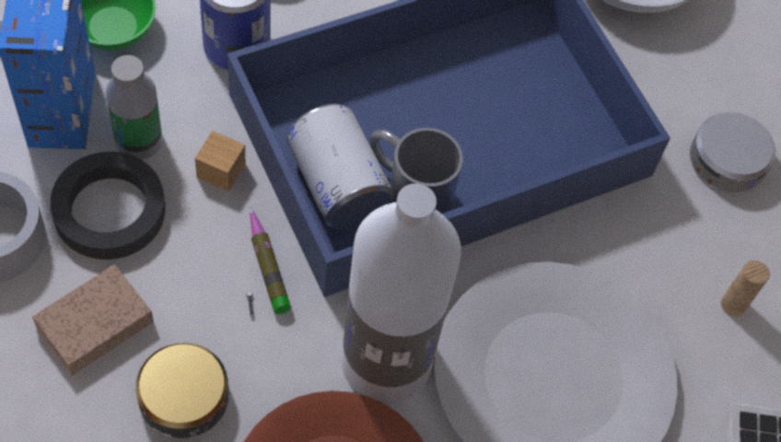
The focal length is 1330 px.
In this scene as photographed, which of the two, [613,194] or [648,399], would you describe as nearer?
[648,399]

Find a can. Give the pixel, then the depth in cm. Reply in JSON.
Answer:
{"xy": [732, 152], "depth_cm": 140.1}

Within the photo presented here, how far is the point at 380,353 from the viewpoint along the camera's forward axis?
3.848 feet

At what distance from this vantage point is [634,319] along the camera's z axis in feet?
4.333

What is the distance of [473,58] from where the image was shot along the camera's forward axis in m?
1.474

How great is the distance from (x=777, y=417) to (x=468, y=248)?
0.344 metres

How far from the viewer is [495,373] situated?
1291 mm

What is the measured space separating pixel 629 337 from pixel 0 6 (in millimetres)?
765

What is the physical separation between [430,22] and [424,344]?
1.443ft

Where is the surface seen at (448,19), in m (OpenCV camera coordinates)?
(0.064, -0.223, 1.474)

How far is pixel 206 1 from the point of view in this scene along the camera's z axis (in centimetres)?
135.5

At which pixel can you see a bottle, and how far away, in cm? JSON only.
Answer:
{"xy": [134, 109], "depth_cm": 130.2}

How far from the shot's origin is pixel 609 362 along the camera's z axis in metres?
1.306

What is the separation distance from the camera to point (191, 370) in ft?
4.052

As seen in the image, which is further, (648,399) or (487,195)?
(487,195)

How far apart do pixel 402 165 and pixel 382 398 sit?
24.7cm

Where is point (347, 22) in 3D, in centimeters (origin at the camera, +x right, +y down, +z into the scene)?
(-4.5, -20.8, 139.6)

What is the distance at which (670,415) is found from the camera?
1.270m
